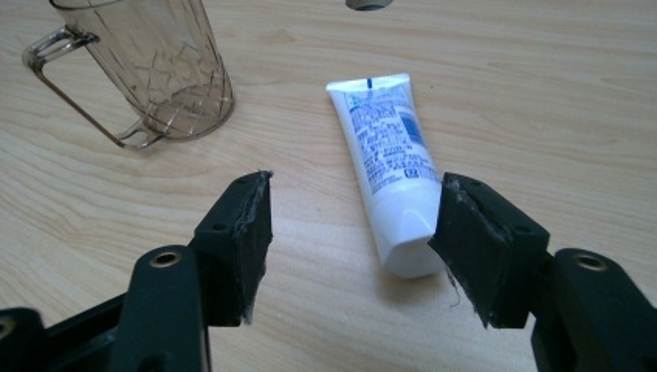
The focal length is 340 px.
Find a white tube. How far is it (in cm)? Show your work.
Location: (388, 172)
Edges: (360, 185), (433, 163)
Apparent span = sqrt((433 - 360)**2 + (185 - 163)**2) = 76 px
Physical span ~ 3.7 cm
Depth = focal length * physical span / apparent span = 340 * 3.7 / 76 = 16.6 cm
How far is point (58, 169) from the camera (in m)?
0.248
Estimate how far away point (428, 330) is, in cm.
15.2
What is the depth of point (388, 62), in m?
0.278
